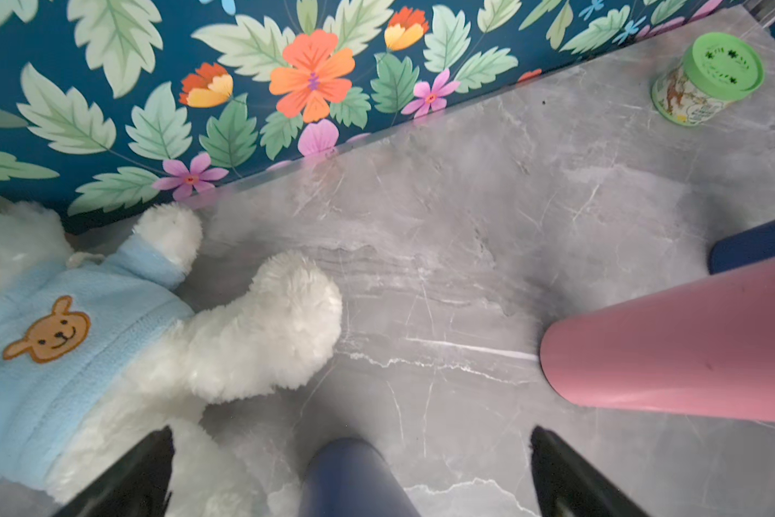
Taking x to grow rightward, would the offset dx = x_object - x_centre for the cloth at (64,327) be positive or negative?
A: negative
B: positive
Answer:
A
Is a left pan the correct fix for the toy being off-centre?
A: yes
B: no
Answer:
A
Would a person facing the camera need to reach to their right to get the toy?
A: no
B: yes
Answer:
B
